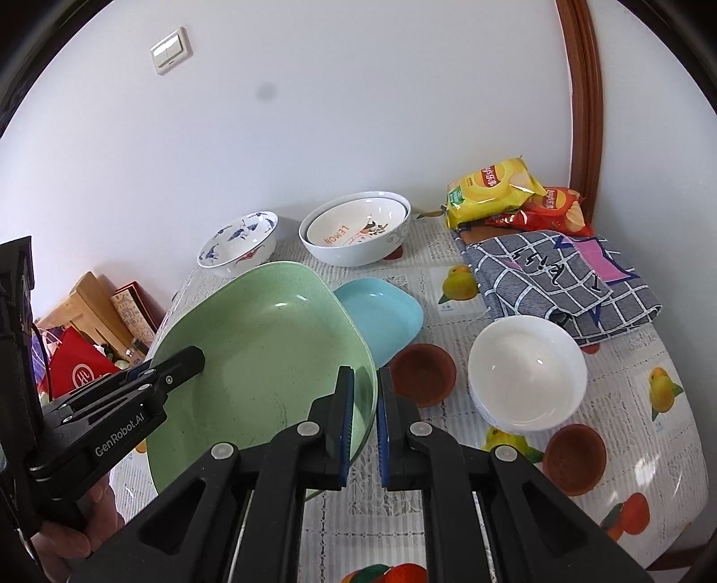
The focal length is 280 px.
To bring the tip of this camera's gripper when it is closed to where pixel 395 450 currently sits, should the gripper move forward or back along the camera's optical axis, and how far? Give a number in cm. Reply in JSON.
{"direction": "back", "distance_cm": 6.0}

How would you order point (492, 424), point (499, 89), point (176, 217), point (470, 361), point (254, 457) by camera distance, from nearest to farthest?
point (254, 457) → point (492, 424) → point (470, 361) → point (499, 89) → point (176, 217)

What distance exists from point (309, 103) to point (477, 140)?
0.333 meters

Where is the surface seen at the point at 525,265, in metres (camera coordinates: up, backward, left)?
(0.056, -0.331, -0.221)

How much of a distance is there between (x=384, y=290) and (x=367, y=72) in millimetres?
396

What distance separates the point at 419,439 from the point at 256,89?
22.72 inches

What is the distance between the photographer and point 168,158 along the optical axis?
43.7cm

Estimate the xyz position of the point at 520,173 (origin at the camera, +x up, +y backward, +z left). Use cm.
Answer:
(21.7, -36.4, -25.6)

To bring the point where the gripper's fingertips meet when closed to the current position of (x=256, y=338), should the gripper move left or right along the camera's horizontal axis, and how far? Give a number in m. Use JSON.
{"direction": "left", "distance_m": 0.069}

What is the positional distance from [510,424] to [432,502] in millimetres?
180

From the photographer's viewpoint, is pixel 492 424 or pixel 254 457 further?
pixel 492 424

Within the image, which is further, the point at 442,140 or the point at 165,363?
the point at 442,140

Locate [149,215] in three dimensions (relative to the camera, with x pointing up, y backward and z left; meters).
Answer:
(0.234, -0.529, 0.558)

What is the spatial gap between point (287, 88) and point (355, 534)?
65.4cm

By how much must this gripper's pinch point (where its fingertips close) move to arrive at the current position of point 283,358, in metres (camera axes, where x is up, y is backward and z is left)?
(0.006, -0.025, 0.048)

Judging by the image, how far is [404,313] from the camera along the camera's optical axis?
0.355 meters

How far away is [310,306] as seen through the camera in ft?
0.519

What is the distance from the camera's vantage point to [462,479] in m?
0.053

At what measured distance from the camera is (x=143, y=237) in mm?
569

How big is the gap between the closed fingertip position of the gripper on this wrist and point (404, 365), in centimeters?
16.6

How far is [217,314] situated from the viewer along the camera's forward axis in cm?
16.6

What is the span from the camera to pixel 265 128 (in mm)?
431

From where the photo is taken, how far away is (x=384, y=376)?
0.341 feet

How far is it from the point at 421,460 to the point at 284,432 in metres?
0.040

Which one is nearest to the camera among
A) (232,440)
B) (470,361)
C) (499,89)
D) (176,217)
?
(232,440)

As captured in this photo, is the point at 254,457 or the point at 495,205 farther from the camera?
the point at 495,205

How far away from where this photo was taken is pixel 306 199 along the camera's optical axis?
1.788 ft
